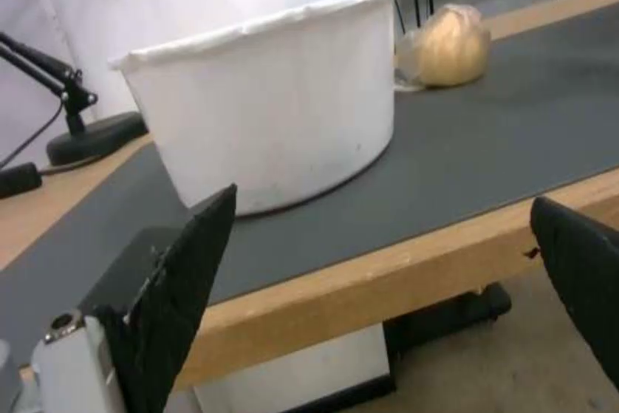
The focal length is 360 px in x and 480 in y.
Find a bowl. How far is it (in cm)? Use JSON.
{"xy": [272, 106], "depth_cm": 23.0}
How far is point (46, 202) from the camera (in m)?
0.415
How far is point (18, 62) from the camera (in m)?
0.545
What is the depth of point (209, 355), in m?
0.195
